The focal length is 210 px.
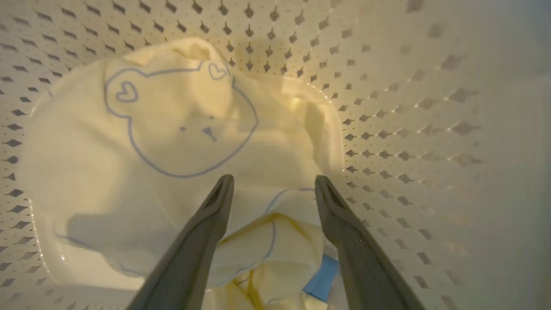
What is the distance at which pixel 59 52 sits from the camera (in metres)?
0.134

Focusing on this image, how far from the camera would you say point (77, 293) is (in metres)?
0.156
